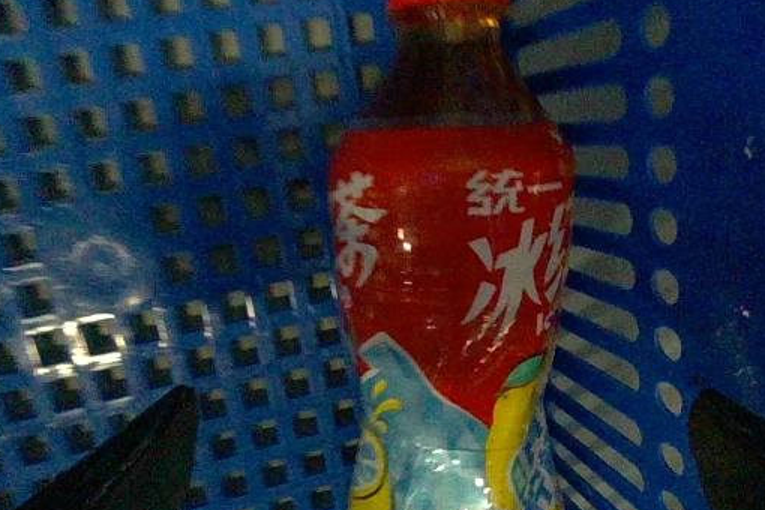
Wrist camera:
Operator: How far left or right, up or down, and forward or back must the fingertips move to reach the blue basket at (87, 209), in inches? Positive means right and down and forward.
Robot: (-3.7, -0.1, +3.1)
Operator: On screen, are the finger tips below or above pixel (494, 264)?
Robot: below
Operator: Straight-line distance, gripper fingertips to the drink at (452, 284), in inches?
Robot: 1.6
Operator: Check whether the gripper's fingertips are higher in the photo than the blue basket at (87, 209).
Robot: no
